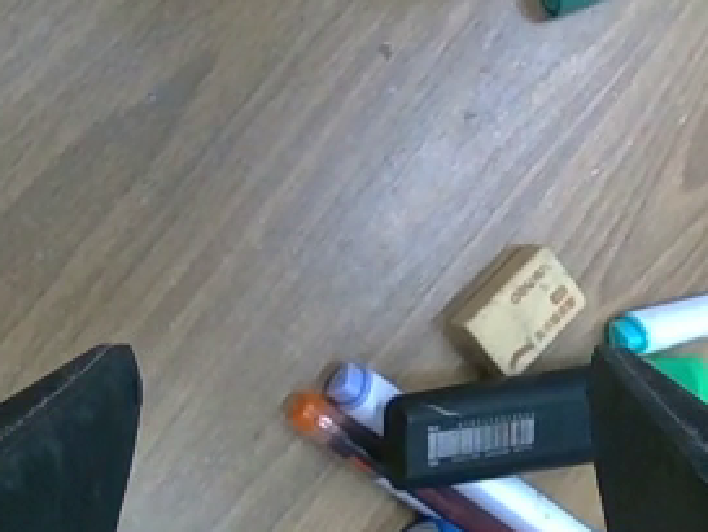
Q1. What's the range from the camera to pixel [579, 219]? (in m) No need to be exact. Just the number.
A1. 0.29

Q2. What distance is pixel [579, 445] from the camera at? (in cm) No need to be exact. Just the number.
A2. 27

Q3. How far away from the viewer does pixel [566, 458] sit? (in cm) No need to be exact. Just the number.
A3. 27

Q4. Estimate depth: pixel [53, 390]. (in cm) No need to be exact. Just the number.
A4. 12

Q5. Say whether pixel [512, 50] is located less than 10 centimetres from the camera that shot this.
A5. no

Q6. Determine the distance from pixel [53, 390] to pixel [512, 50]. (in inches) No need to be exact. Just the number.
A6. 8

